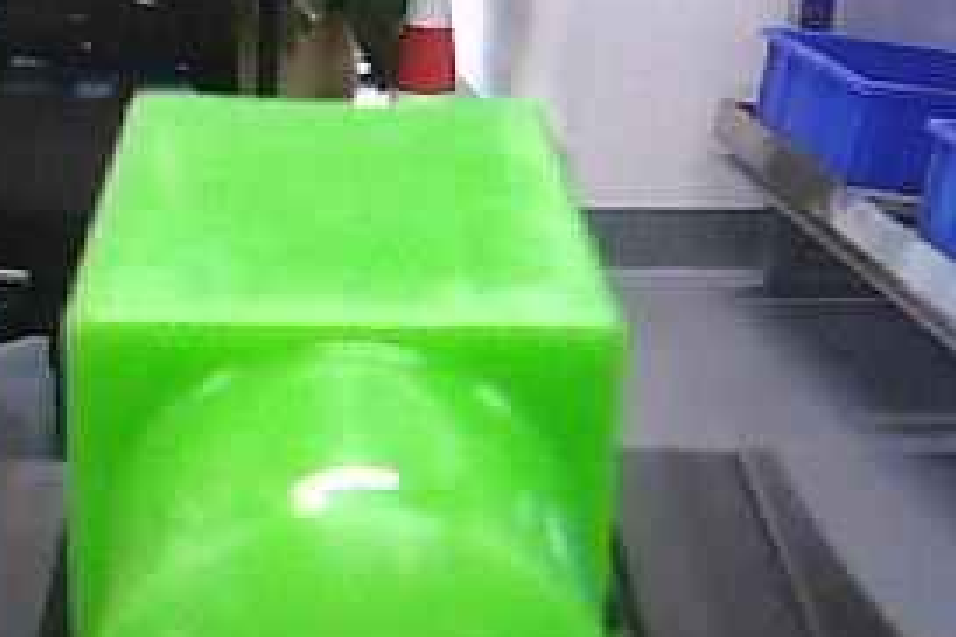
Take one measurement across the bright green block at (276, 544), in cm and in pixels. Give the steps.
Physical size ≈ 2.7 cm
Edge pixels: (71, 544), (607, 544)
Apparent size = 607 - 71 = 536 px
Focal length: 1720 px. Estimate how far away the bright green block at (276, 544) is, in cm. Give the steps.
Depth = focal length · physical size / apparent size = 1720 · 2.7 / 536 = 8.7 cm
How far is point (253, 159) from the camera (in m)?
0.107
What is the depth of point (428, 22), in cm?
306.3
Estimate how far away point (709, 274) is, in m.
2.890
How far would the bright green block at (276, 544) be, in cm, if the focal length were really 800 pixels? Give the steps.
Depth = focal length · physical size / apparent size = 800 · 2.7 / 536 = 4.0 cm
